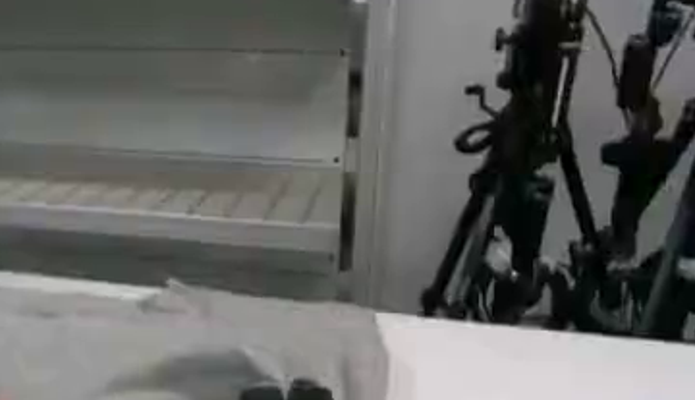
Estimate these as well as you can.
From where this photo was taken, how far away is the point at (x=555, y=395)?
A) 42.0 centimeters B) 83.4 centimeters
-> A
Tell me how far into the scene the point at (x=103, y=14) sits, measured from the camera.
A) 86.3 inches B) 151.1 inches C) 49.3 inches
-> C
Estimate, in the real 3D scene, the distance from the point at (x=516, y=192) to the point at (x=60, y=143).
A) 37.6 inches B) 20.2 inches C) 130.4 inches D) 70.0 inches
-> A
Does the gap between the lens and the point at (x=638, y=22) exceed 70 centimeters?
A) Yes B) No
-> A
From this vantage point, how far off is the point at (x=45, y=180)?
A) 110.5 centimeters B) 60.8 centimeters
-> A
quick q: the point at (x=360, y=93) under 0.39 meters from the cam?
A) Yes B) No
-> B
